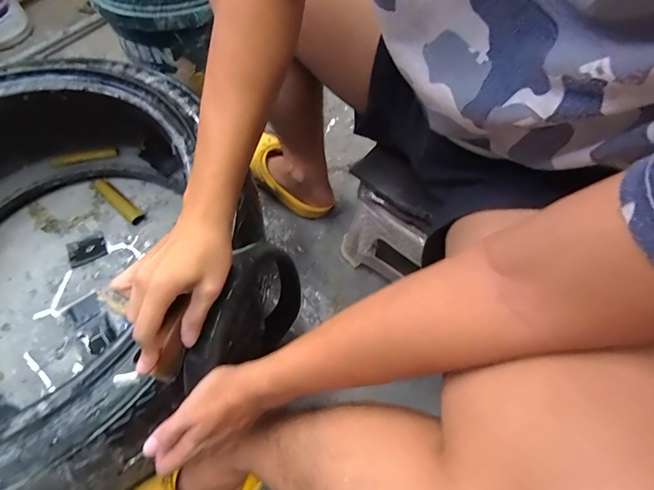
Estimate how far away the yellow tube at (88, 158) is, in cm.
78.6
